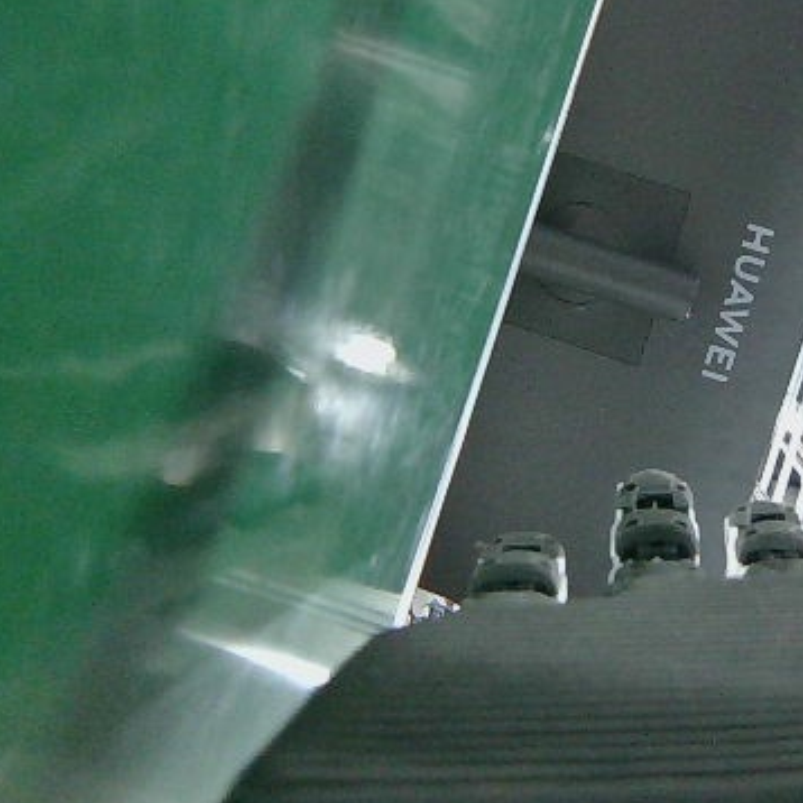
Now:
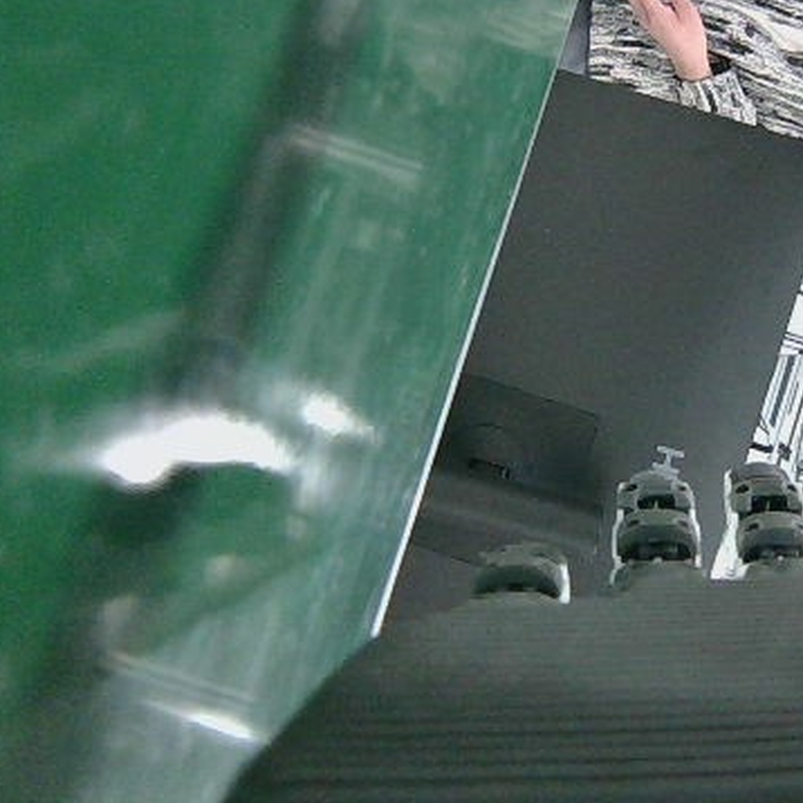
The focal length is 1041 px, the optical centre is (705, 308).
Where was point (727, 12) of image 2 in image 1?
out of view
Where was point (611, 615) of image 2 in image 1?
on the gripper
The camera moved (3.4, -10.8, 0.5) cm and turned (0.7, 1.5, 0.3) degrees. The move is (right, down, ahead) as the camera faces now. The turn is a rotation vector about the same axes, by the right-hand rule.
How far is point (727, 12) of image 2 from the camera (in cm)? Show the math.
In image 1: out of view, so can't triangulate
Depth by eye ≈ 126.5 cm
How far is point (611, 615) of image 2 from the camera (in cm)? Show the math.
In image 1: it moves with the camera, so can't triangulate
Depth by eye ≈ 9.6 cm
